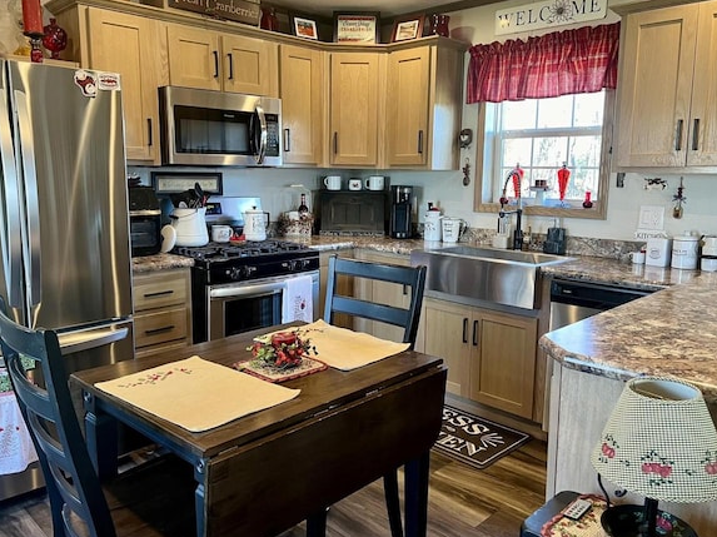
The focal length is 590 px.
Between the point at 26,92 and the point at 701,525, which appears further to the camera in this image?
the point at 26,92

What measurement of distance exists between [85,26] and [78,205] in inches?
42.6

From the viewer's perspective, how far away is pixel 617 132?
3.06m

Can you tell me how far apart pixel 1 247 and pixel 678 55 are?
3.17 metres

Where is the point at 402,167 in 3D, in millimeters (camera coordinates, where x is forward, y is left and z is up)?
(4142, -310, 717)

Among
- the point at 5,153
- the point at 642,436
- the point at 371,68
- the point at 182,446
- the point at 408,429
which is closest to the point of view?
the point at 642,436

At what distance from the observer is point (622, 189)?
3.41 m

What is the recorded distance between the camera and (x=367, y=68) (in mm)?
4129

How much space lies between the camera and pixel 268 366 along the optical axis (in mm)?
1765

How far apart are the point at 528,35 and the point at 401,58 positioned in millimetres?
852

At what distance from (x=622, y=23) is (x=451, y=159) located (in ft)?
4.58

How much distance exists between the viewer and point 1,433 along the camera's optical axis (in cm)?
246

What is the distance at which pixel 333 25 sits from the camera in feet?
14.2

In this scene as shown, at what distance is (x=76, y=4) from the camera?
300 centimetres

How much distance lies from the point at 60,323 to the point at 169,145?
1238mm

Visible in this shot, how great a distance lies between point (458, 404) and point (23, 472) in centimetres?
232

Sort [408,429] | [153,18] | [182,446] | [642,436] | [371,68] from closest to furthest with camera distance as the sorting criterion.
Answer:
[642,436]
[182,446]
[408,429]
[153,18]
[371,68]

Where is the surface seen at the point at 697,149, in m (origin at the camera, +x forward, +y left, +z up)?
(2.81, -1.63, 0.57)

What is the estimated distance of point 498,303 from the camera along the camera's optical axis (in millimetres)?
3239

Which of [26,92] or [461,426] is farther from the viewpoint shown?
[461,426]

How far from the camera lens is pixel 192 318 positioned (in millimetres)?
3269

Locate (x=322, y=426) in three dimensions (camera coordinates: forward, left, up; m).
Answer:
(1.53, 0.09, -0.41)

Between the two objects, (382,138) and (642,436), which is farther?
(382,138)
